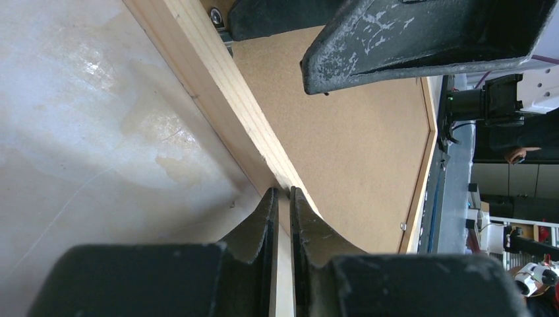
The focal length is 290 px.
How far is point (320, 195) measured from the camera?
0.21 m

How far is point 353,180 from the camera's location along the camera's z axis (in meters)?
0.25

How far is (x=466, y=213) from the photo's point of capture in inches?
35.19

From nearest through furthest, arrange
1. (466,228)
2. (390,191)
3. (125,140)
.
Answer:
(125,140) → (390,191) → (466,228)

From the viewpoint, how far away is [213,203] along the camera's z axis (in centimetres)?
13.7

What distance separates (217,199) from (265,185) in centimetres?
2.6

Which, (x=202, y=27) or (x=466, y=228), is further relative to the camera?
(x=466, y=228)

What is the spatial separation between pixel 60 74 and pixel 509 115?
0.63 m

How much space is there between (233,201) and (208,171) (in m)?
0.02

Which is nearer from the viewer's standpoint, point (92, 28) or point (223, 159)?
point (92, 28)

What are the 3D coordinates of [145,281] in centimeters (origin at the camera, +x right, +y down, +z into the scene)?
(-1.5, 1.4, 3.1)

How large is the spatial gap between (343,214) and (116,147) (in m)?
0.18

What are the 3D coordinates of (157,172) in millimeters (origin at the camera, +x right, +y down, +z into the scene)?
(-51, 6, 115)

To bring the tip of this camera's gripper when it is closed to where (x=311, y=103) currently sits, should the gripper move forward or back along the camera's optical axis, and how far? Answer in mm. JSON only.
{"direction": "forward", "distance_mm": 46}

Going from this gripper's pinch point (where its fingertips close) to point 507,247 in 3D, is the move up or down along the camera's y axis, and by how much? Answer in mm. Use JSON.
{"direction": "down", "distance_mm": 318}

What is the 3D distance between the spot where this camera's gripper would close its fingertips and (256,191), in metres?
0.02

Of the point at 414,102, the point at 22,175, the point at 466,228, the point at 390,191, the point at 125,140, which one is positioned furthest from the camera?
the point at 466,228

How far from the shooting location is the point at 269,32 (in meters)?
0.14

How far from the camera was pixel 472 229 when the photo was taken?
2.896 feet

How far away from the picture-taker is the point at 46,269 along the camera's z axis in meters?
0.09

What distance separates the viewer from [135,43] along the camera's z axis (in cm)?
10.7

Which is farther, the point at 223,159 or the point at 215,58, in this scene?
the point at 223,159

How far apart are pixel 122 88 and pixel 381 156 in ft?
0.83

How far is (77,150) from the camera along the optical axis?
93 mm

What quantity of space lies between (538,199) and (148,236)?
16.463 feet

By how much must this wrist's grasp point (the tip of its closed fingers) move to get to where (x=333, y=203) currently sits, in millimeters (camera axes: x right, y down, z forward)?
(38, 16, 72)

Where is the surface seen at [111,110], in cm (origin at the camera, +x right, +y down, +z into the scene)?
(-6.2, -1.7, 10.1)
